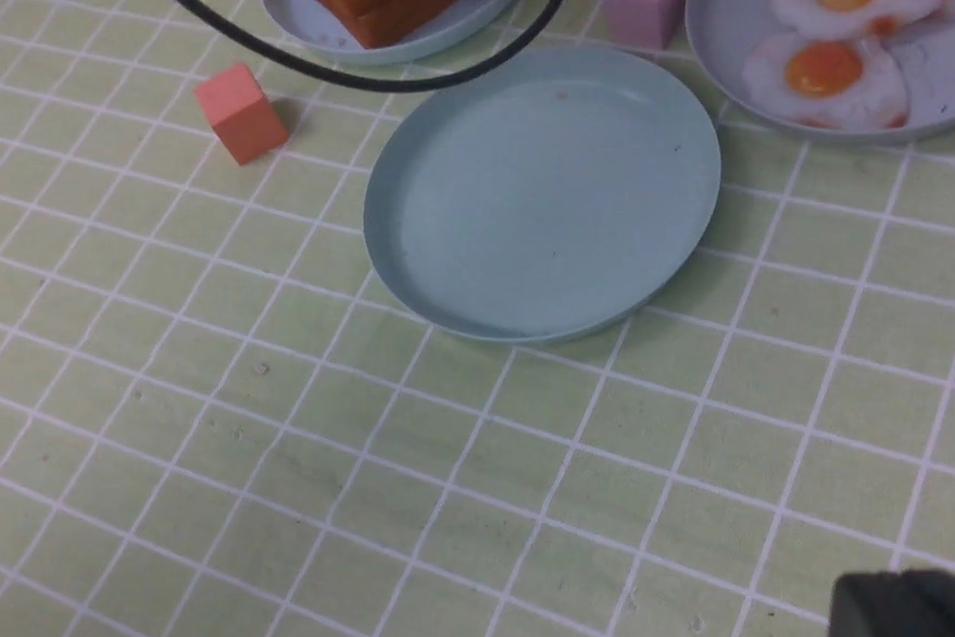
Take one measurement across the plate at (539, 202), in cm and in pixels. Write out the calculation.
True span ~ 18.9 cm
Edge pixels: (381, 277), (710, 118)
Span in the image = sqrt((710 - 381)**2 + (277 - 118)**2) = 365 px
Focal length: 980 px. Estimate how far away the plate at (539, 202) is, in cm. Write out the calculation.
Distance from the camera = focal length * true span / span in the image = 980 * 18.9 / 365 = 50.7 cm
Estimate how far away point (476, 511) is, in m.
0.457
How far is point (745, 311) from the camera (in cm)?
46.8
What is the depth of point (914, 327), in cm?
44.2
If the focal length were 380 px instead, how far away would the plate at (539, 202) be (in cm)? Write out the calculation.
Distance from the camera = focal length * true span / span in the image = 380 * 18.9 / 365 = 19.7 cm
